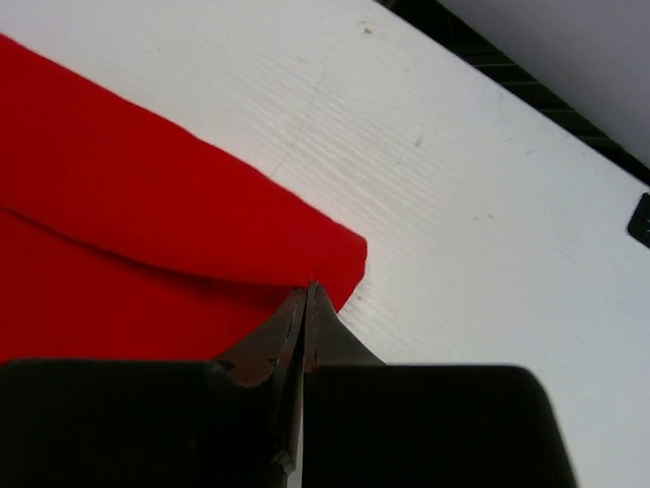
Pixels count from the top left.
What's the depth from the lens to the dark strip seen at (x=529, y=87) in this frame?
28.0 cm.

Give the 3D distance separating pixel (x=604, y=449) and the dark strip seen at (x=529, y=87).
Straight line: 23.7 cm.

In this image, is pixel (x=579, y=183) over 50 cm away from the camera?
No

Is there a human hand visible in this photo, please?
No, there isn't.

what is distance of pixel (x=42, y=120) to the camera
Maybe 21.2 cm.

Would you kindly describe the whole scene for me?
A folded red cloth lies on a white surface that has a few small marks. The dark jaws of a gripper reach in from the bottom, with their tips close to the cloth's edge. At the upper right, a dark gap separates the white surface from another pale surface.

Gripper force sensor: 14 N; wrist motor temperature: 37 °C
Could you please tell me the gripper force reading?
It is 14 N.

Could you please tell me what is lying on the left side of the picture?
It looks like a folded piece of red cloth.

